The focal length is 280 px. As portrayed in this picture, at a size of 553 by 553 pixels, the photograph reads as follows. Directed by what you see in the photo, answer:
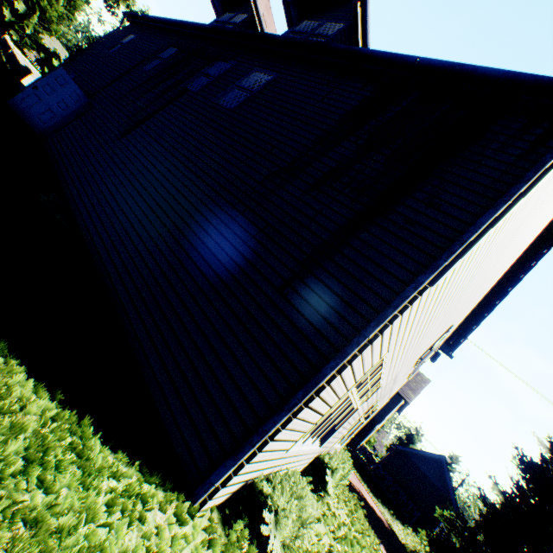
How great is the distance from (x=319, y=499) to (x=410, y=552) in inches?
754

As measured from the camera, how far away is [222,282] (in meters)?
4.19

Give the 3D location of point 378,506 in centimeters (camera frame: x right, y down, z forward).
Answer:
(663, 1503, 1805)

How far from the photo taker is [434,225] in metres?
3.65

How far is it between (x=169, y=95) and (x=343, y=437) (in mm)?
12442

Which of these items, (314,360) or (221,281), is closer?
(314,360)

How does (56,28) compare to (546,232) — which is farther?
(56,28)

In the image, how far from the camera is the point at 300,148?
529 centimetres

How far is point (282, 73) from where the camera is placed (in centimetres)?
705

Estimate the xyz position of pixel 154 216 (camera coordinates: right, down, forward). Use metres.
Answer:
(-2.45, -1.20, 5.54)

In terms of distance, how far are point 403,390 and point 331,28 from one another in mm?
28832

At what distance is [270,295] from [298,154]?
296cm

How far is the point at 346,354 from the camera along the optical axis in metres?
3.03

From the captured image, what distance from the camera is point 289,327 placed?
3.52m

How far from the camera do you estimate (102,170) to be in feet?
23.6

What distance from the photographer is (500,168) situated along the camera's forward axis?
3801 millimetres

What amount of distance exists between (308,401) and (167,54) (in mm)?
13728

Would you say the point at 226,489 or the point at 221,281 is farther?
the point at 221,281

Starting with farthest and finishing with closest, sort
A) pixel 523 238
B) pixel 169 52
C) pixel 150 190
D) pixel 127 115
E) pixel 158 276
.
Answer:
pixel 169 52 → pixel 127 115 → pixel 523 238 → pixel 150 190 → pixel 158 276

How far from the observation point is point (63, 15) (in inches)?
1204

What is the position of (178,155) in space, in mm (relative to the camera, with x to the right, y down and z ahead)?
(-2289, -2813, 6453)

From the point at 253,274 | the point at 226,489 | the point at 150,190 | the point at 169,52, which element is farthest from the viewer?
the point at 169,52

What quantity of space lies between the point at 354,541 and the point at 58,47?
73453mm
